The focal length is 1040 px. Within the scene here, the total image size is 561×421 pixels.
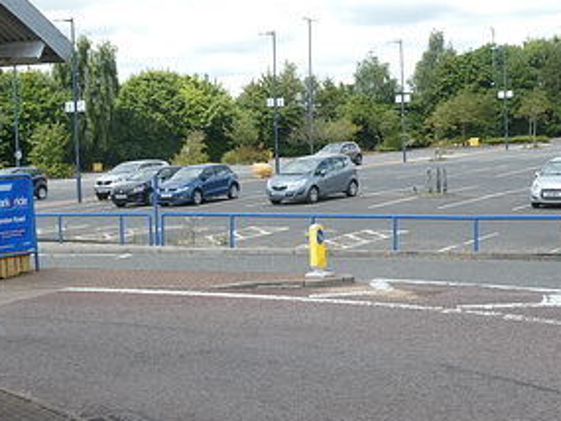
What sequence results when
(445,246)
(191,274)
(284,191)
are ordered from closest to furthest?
(191,274) < (445,246) < (284,191)

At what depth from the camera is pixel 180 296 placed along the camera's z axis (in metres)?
16.3

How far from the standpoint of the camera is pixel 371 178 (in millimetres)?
52974

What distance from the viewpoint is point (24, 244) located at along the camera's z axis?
19412mm

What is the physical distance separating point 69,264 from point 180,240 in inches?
162

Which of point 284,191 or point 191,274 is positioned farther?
point 284,191

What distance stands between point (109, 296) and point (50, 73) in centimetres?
6520

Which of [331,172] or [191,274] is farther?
[331,172]

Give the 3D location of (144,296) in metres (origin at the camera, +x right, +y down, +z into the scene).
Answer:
(-2.16, 1.36, 16.44)

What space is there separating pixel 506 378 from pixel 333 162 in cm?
2956

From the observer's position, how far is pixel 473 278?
17389 millimetres

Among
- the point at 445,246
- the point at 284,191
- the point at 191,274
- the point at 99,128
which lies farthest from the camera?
the point at 99,128

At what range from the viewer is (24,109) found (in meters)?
72.2

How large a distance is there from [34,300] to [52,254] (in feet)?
24.0

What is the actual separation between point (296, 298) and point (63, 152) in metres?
57.1

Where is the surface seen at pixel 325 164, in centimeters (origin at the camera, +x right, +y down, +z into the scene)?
(167, -173, 3899)

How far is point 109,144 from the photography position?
74.7 m

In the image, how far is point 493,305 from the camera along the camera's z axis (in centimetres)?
1454

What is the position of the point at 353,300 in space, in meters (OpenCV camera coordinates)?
(1.07, 1.33, 15.47)

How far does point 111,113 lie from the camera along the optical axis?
240 ft

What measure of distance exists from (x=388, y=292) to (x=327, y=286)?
1.25 metres

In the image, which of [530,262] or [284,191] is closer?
[530,262]

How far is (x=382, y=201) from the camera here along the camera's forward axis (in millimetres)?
37588
